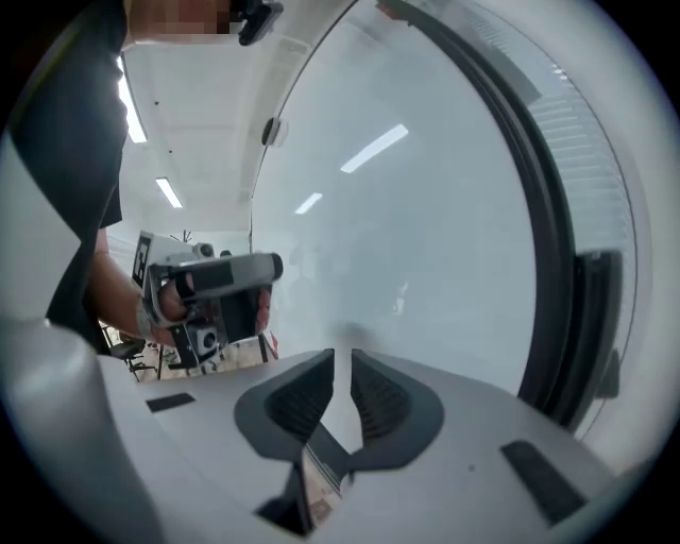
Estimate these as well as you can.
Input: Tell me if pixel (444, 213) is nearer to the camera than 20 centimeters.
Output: yes
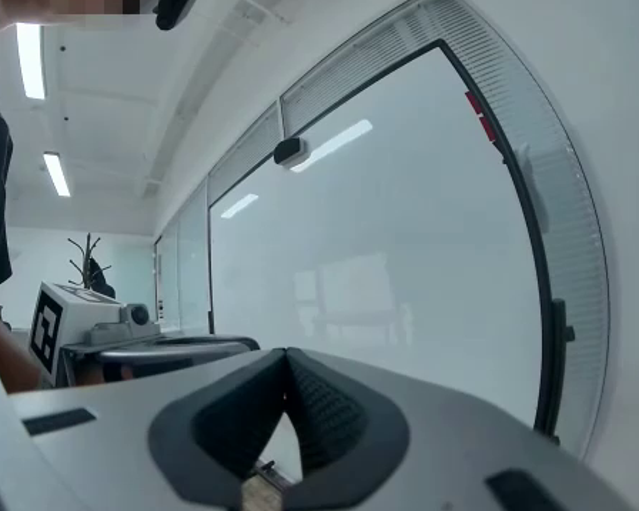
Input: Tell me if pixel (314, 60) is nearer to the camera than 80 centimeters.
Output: no
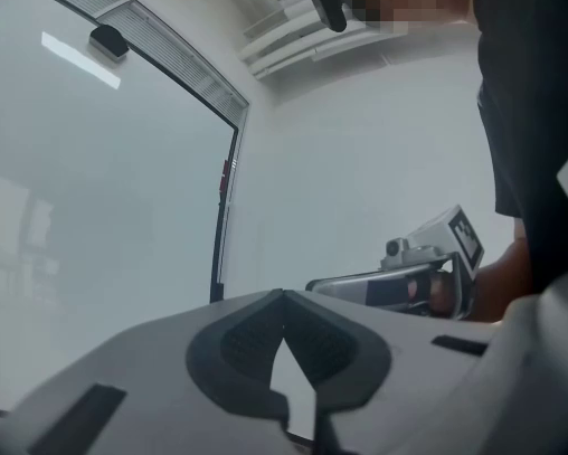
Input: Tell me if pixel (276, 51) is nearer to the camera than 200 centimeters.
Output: yes
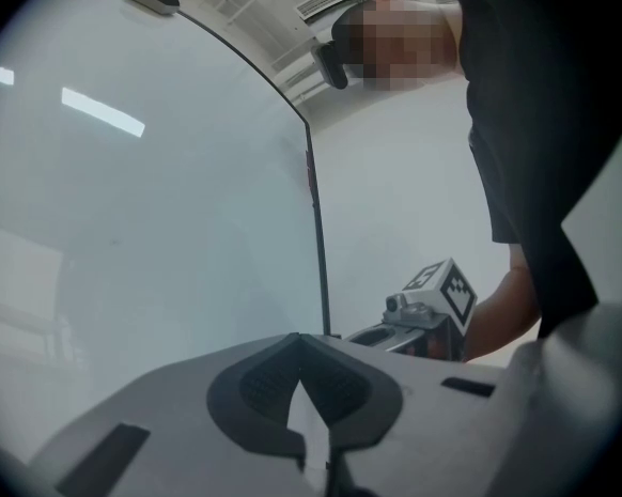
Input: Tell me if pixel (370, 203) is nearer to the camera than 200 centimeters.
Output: yes
